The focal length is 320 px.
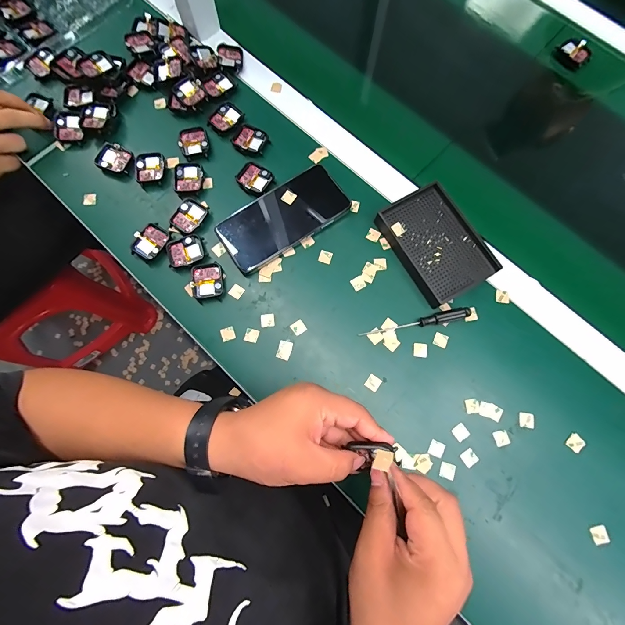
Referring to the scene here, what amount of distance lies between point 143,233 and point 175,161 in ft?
0.369

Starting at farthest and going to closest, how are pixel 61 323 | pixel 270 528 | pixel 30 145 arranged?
pixel 61 323, pixel 30 145, pixel 270 528

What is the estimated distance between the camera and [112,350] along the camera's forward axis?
1.072 metres

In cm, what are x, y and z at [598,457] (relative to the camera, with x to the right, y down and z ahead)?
(31.0, 15.7, 34.3)

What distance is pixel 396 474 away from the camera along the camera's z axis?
25.8 centimetres

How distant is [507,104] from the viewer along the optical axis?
896 mm

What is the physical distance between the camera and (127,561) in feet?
0.611

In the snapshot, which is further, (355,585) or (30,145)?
(30,145)

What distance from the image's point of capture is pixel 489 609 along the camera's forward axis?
0.322 metres

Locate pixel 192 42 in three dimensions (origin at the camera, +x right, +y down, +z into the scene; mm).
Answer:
(-178, -401, 471)

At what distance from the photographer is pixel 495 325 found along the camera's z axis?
38.0cm

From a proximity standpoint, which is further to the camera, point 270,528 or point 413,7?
point 413,7

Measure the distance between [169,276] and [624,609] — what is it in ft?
1.975

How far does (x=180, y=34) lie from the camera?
46.3 cm

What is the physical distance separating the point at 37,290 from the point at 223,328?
53.3cm

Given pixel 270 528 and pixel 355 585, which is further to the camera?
pixel 270 528

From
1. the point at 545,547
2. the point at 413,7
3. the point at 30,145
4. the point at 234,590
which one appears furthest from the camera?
the point at 413,7

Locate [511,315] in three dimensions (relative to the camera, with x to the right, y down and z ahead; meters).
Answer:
(0.241, 0.003, 0.384)

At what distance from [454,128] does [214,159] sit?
78.5cm

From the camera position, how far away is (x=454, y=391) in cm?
36.2

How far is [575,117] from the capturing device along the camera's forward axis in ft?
2.852

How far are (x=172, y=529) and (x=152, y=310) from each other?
100.9 cm

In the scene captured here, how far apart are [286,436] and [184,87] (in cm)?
47.3
